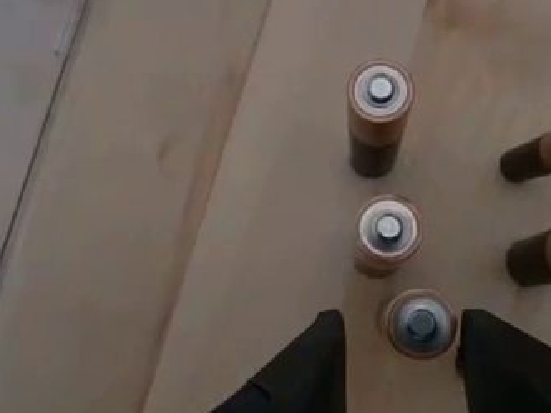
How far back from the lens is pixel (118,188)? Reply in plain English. It's roughly 16.7cm from the lens.
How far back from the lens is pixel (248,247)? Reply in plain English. It's roughly 15.8cm from the lens.
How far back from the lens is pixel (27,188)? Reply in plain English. It's roughly 17.2cm from the lens.
